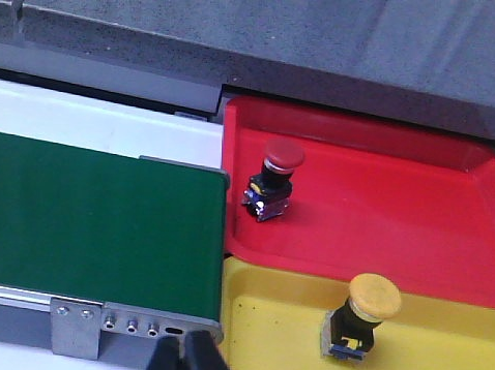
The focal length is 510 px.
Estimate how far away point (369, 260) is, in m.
0.485
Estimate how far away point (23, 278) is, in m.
0.332
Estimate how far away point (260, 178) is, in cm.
47.5
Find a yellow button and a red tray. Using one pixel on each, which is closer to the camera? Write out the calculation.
Yellow button: pixel (375, 295), depth ≈ 36.0 cm
Red tray: pixel (411, 206), depth ≈ 55.3 cm
Comparison: 36.0 < 55.3
Closer: yellow button
